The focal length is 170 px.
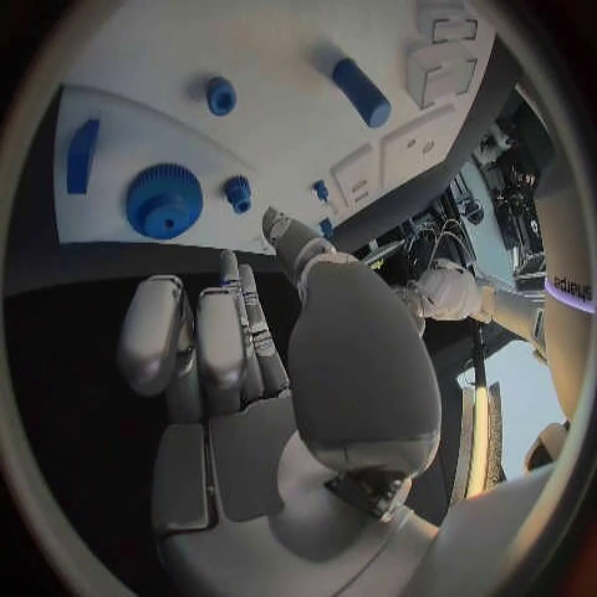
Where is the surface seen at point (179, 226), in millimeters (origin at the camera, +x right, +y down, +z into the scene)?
(-92, -46, 112)

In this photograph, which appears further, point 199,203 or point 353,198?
point 353,198

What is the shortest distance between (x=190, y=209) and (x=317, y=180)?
139 millimetres

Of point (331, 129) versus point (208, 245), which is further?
point (208, 245)

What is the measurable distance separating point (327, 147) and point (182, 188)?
13.0 cm

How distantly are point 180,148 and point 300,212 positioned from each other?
17.2cm

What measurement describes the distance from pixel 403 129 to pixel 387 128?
0.084ft

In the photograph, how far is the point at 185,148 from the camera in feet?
0.261

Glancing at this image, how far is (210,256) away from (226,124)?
0.177 meters

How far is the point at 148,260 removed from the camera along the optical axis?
0.155 metres

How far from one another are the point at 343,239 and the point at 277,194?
320mm

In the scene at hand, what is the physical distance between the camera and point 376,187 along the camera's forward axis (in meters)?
0.232

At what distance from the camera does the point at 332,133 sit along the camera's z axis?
0.119 m

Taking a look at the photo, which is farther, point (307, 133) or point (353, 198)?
point (353, 198)

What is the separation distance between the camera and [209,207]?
140mm

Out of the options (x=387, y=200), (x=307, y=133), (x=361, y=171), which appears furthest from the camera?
(x=387, y=200)

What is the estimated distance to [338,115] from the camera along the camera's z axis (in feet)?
0.331

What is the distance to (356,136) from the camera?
129mm

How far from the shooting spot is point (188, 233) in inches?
6.06

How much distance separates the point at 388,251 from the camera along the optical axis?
4.691 ft

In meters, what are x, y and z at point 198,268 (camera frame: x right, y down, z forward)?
(-0.155, -0.039, 0.242)

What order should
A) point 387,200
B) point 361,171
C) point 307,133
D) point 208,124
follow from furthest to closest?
point 387,200
point 361,171
point 307,133
point 208,124

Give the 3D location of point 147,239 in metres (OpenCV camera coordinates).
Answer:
(-0.146, -0.046, 0.124)
